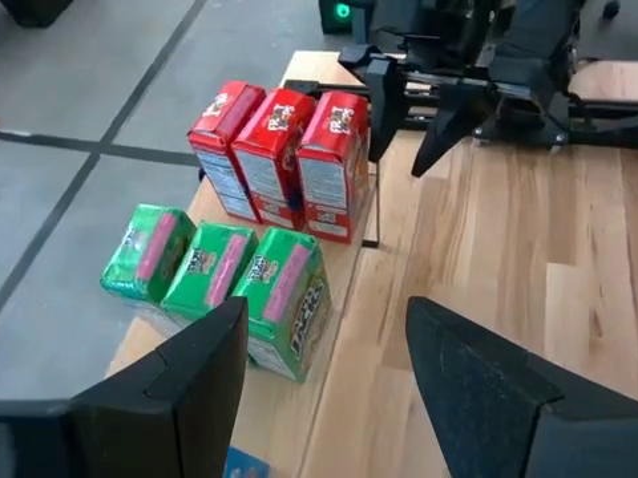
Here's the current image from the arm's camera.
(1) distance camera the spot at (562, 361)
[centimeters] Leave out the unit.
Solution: 48.5
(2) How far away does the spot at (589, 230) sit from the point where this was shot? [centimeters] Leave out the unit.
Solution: 56.6
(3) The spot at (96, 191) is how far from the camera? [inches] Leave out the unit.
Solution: 75.2
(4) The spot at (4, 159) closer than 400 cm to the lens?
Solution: yes
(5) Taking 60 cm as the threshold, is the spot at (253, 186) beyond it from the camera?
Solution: no
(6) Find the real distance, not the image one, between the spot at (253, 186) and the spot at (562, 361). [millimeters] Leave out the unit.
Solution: 388
